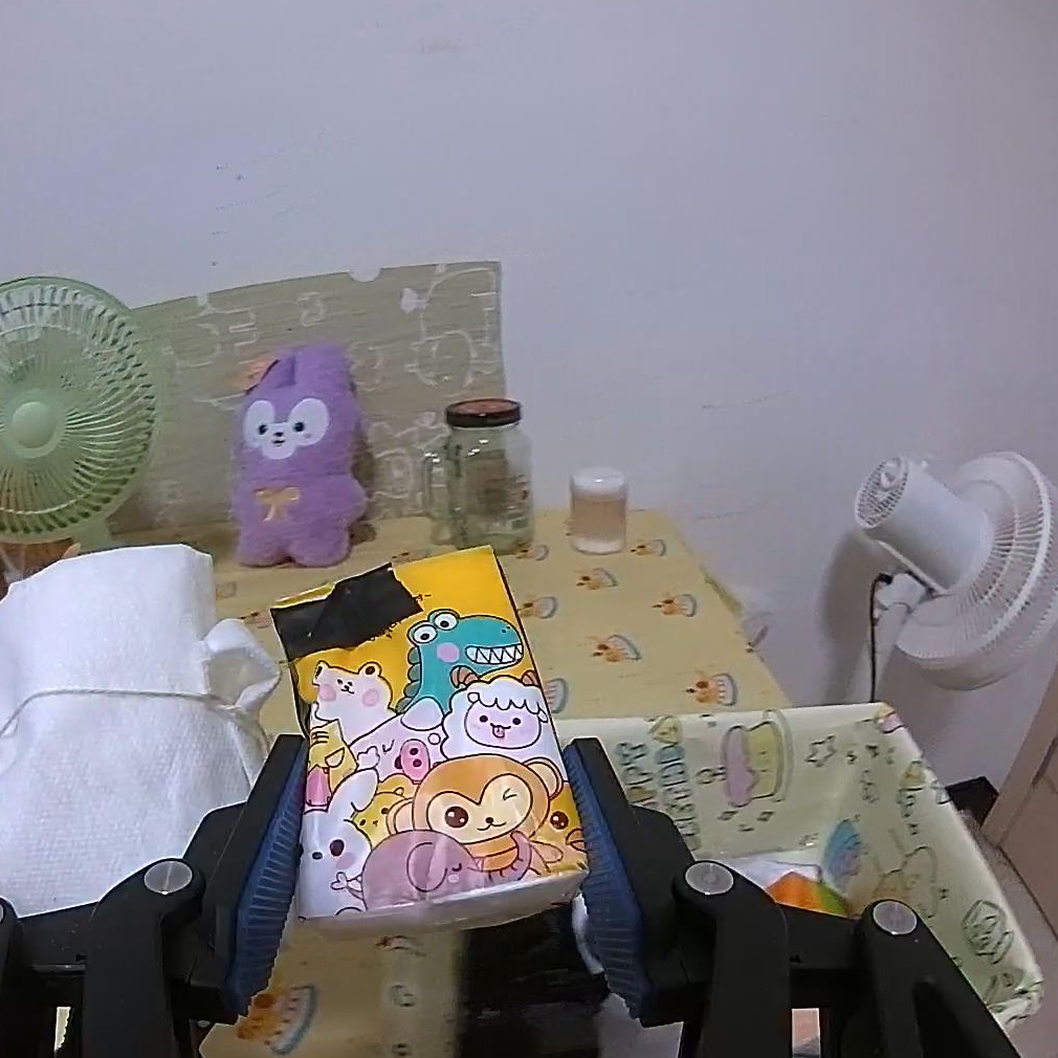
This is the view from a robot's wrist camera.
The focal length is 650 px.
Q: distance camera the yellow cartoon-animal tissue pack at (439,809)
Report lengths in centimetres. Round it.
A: 10
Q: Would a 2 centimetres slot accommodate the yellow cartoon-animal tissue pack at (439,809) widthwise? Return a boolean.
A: False
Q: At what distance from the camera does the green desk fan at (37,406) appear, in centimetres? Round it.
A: 40
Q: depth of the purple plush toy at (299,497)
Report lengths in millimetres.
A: 605
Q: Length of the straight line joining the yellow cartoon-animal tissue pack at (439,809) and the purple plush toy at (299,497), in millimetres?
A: 536
